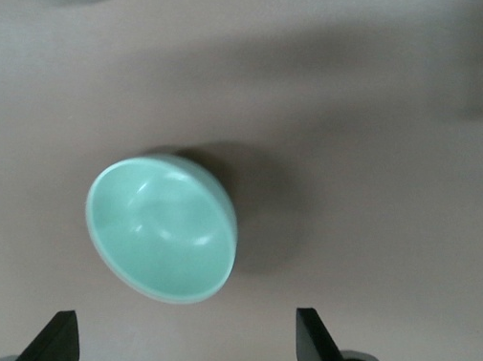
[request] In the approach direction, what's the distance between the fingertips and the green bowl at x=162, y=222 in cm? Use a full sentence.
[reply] The remaining forward travel before the fingers are even with the green bowl at x=162, y=222 is 19.0 centimeters.
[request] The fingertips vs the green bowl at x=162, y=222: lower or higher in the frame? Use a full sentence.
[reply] In the frame, the fingertips appear lower than the green bowl at x=162, y=222.
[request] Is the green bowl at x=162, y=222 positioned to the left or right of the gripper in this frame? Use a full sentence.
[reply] Measured against the claw, the green bowl at x=162, y=222 lies left.
